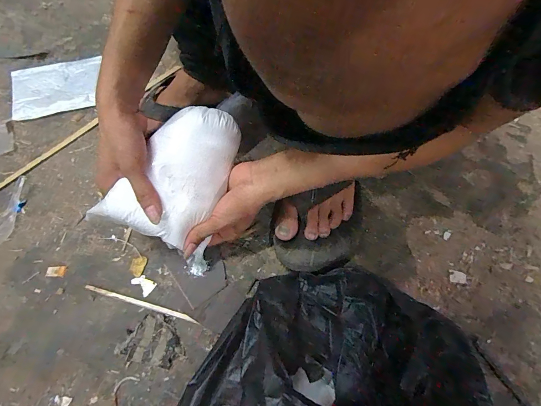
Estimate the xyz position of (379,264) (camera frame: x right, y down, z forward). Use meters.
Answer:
(0.143, 0.080, 0.415)

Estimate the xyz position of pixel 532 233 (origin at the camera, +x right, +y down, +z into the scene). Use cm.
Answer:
(38.9, 4.5, 47.7)

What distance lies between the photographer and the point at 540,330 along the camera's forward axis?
0.409m

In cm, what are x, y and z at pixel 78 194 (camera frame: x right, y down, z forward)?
(-28.7, -1.4, 45.2)

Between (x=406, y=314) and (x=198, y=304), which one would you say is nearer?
(x=406, y=314)

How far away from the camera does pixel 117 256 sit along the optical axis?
0.410m

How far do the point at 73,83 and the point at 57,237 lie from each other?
1.003 ft

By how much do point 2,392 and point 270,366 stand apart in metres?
0.311

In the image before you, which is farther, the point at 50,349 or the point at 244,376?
the point at 50,349

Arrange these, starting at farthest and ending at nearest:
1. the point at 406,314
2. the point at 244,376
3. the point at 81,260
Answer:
1. the point at 81,260
2. the point at 406,314
3. the point at 244,376

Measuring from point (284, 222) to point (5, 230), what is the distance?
1.256 feet

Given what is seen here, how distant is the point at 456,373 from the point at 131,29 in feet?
1.431

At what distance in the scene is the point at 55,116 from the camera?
1.681ft

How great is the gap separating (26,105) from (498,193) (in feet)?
2.595

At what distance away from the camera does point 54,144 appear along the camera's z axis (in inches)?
19.21

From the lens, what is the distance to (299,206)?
0.410 m

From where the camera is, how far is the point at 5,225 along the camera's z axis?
0.418 m

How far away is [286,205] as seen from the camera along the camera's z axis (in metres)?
0.416

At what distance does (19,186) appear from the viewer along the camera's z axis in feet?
1.459

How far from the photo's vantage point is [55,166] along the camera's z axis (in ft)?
1.529

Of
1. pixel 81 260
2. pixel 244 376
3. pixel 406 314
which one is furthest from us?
pixel 81 260

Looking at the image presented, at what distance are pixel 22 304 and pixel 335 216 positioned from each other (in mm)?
406
